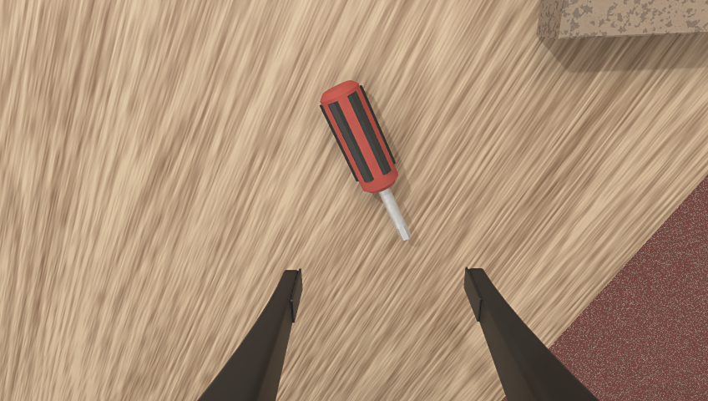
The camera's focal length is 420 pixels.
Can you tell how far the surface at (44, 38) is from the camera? 9.4 inches
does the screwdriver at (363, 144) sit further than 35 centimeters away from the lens No
